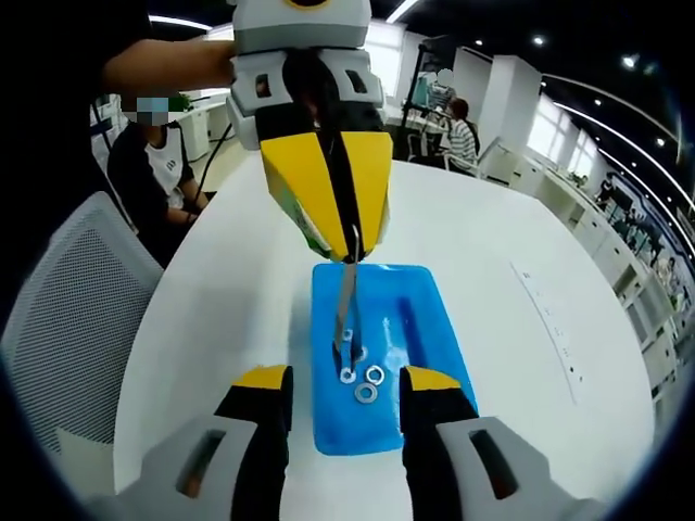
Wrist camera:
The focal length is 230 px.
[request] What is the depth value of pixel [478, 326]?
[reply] 10.0 inches, roughly.
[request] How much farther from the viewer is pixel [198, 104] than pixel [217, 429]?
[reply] Roughly 97.5 inches farther from the camera.
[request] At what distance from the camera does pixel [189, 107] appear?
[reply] Around 91.4 inches.
